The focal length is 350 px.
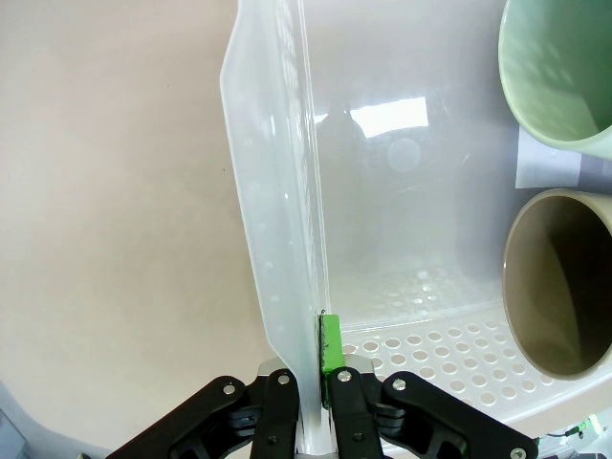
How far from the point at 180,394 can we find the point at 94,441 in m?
0.19

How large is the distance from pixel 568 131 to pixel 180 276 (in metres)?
0.27

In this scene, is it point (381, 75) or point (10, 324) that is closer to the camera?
point (381, 75)

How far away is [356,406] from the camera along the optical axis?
0.09 m

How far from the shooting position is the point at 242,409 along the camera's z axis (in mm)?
97

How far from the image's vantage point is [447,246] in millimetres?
229

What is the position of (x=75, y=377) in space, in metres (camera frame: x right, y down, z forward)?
(-0.225, 0.141, 0.279)

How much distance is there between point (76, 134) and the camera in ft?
0.63

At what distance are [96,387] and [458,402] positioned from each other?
333 millimetres

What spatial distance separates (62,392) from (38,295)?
0.437ft

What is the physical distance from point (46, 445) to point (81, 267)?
0.37 m

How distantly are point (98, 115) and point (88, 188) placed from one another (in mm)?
51

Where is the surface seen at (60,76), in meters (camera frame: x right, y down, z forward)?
(-0.159, -0.107, 0.175)

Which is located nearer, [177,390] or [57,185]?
[57,185]

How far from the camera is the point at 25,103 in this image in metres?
0.18

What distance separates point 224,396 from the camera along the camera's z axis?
0.321 feet

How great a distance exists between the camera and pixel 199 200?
0.21 metres

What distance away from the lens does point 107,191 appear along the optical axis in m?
0.21

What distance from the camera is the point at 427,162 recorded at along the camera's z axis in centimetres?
20.5

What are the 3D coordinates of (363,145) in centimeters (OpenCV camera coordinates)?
(3.9, -5.5, 20.1)
